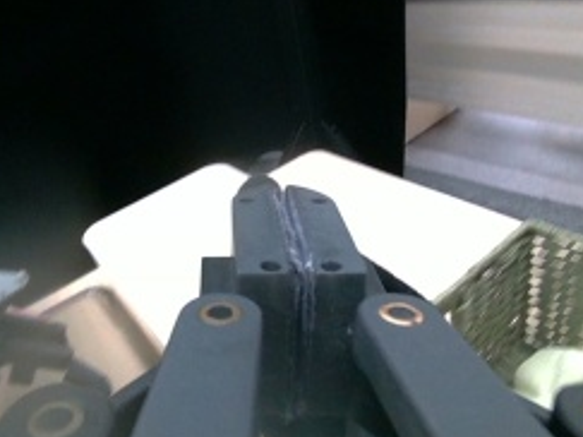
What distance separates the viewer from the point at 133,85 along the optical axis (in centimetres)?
138.8

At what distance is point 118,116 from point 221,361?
1.440 m

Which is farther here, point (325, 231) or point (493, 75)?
point (493, 75)

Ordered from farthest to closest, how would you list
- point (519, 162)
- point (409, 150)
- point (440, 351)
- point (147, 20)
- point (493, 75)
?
point (409, 150)
point (519, 162)
point (493, 75)
point (147, 20)
point (440, 351)

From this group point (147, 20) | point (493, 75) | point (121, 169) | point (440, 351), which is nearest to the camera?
point (440, 351)

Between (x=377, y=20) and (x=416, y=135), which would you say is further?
(x=416, y=135)

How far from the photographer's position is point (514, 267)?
0.402m

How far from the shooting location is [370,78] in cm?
153.1

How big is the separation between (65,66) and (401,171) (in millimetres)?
1020

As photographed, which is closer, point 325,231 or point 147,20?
point 325,231

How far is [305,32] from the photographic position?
5.233 ft

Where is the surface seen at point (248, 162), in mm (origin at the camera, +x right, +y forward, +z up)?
(-148, 1747, 191)

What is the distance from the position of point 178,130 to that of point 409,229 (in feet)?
3.526

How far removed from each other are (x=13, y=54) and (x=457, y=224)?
1.084 meters

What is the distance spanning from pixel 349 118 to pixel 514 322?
130.9 cm

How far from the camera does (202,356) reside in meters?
0.062

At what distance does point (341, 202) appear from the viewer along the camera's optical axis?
0.676 meters

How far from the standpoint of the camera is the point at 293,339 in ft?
0.283

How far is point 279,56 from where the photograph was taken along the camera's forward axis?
66.50 inches

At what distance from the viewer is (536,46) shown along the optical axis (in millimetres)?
1528

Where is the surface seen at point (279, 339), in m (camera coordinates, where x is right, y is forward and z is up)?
(-0.002, 0.085, -0.019)

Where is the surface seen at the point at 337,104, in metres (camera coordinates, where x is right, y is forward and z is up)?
(0.143, 1.684, 0.367)

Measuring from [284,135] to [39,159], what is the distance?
83.2 centimetres
